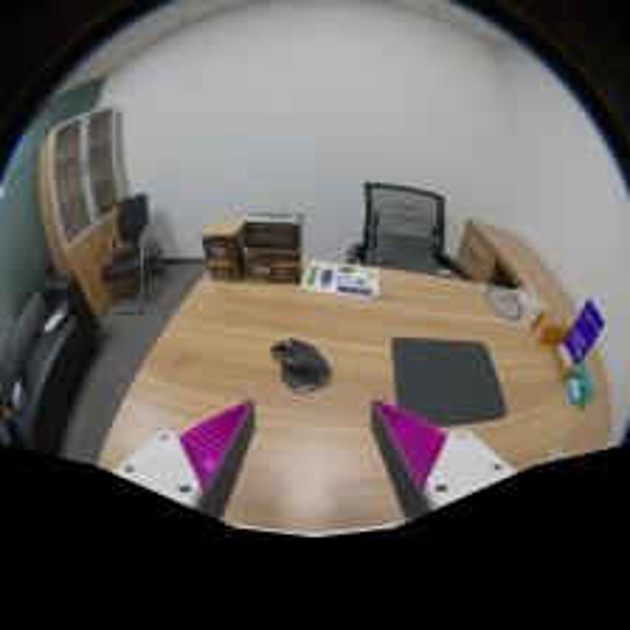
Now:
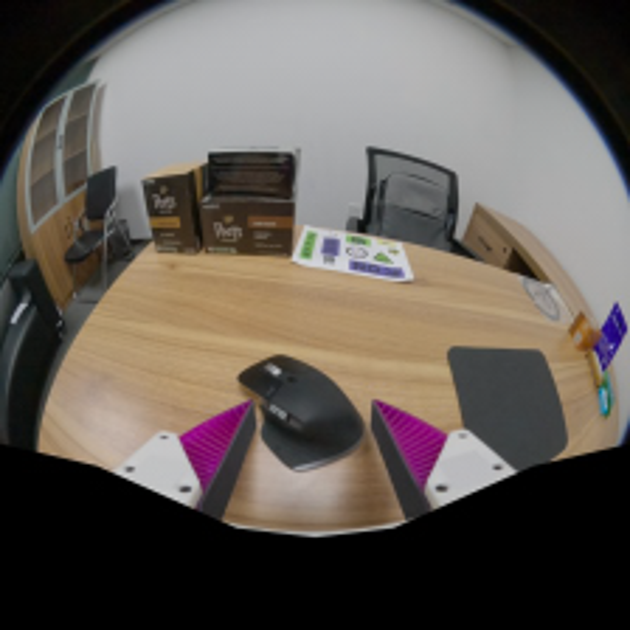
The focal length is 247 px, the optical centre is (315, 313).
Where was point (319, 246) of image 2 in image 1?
[319, 276]
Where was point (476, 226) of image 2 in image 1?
[468, 240]
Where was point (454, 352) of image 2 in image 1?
[396, 341]
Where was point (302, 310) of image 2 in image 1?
[305, 317]
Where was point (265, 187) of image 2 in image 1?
[282, 243]
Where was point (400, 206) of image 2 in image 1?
[391, 234]
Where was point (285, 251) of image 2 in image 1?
[296, 281]
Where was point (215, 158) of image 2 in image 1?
[249, 225]
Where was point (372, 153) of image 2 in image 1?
[369, 187]
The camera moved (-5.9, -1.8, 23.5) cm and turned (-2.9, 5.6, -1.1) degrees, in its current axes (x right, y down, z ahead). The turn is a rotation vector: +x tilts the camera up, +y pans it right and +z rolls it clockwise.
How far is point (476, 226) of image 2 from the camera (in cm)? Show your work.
Match in image 1: (468, 240)
Lens distortion: too large to triangulate
Estimated depth ≈ 106.0 cm
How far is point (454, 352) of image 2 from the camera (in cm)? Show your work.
Match in image 1: (396, 341)
Lens distortion: too large to triangulate
Estimated depth ≈ 28.1 cm
